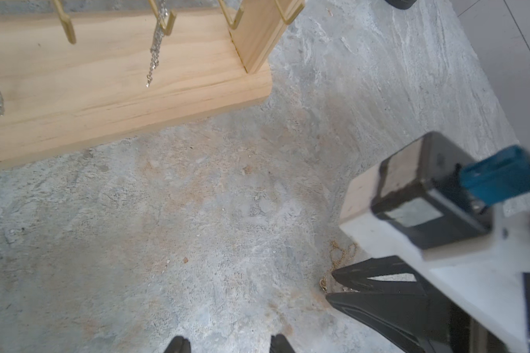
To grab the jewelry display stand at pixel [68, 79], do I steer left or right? left
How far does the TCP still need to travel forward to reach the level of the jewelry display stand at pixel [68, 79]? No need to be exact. 5 in
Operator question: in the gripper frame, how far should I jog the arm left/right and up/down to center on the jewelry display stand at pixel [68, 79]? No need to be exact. left: 4 in, then up: 3 in
